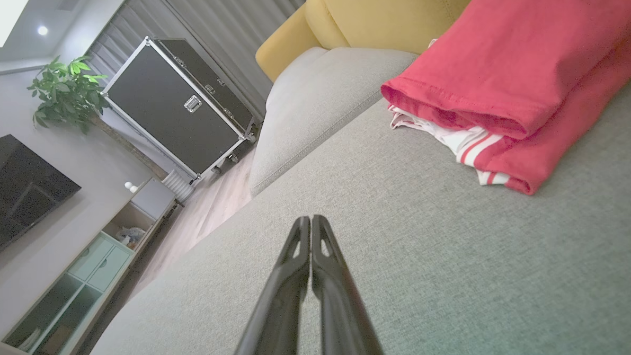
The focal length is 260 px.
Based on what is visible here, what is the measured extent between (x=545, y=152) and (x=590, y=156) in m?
0.03

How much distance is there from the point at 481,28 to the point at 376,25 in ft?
2.35

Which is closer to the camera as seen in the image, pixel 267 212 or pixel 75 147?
pixel 267 212

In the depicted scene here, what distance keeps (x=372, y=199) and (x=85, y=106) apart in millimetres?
3689

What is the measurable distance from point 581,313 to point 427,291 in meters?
0.07

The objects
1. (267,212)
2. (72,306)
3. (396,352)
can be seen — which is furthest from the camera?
(72,306)

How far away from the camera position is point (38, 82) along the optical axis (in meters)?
2.47

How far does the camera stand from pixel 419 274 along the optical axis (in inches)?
6.52

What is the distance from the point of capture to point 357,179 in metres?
0.28

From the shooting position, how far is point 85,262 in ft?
5.91

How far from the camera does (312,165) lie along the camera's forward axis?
395mm

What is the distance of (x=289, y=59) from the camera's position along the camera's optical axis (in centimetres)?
264.1

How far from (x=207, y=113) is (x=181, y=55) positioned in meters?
0.64

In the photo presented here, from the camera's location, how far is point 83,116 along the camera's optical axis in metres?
2.81

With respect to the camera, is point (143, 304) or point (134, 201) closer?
point (143, 304)

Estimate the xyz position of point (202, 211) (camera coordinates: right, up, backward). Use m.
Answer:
(-1.028, -0.304, -2.317)

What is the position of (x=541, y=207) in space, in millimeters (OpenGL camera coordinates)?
(132, -17, -151)

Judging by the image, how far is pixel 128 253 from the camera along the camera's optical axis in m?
2.11

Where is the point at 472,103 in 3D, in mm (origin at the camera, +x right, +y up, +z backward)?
(116, 54, -201)

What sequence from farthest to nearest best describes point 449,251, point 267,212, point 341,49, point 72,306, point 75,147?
point 75,147, point 72,306, point 341,49, point 267,212, point 449,251

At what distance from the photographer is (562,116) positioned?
16.4cm

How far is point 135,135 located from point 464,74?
13.770ft
